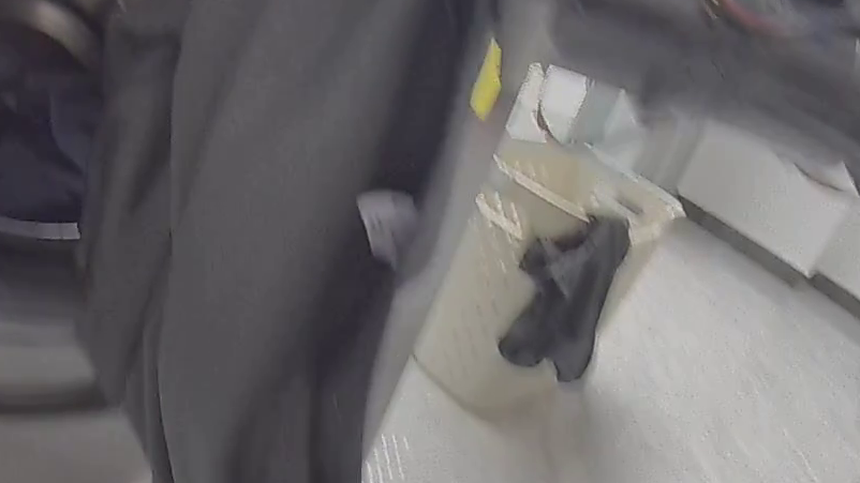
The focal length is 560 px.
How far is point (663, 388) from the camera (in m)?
1.04
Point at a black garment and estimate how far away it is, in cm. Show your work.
Pixel: (573, 268)
Edges: (538, 363), (584, 224)
Span in pixels = √((584 − 538)² + (363 − 224)²) = 146 px
True span ≈ 17.0 cm
Depth = focal length × true span ÷ span in pixels = 560 × 17.0 ÷ 146 = 65.2 cm
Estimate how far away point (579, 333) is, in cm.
62.8
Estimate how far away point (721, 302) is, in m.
1.61
